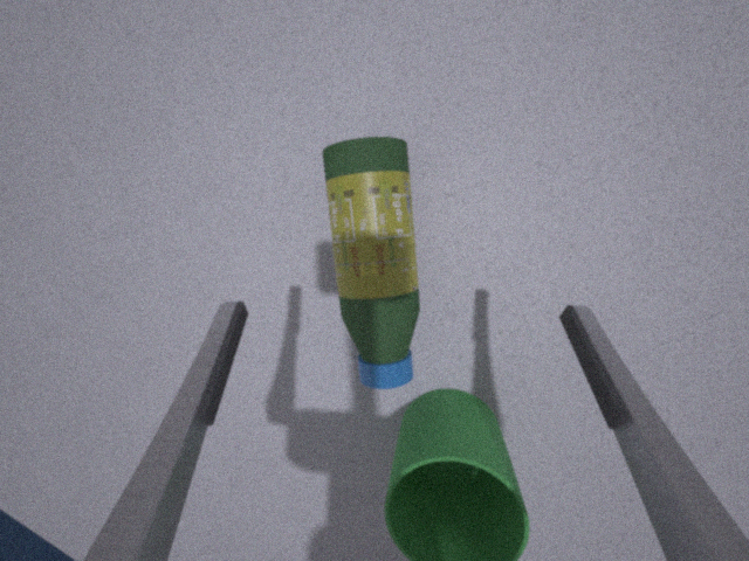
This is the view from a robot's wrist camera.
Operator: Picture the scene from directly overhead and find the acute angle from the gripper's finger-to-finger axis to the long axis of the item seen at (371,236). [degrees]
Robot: 84°.
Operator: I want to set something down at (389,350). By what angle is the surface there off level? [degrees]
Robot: 28°.
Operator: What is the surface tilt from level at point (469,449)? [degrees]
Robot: 90°.
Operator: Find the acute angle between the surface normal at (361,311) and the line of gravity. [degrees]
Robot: 16°.
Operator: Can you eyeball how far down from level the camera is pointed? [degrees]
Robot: 76°.
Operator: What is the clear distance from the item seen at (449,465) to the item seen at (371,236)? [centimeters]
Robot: 2cm.
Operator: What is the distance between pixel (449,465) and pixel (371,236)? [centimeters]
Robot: 15cm.
